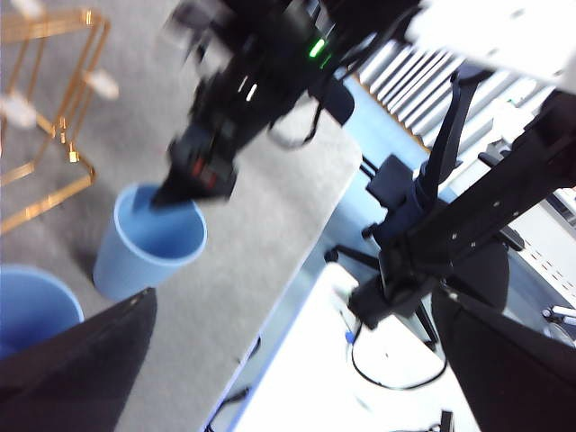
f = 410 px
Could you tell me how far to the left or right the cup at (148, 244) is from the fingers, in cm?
Left 14.9cm

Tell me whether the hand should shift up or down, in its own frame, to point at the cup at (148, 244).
Down

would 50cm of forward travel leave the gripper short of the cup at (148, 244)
No

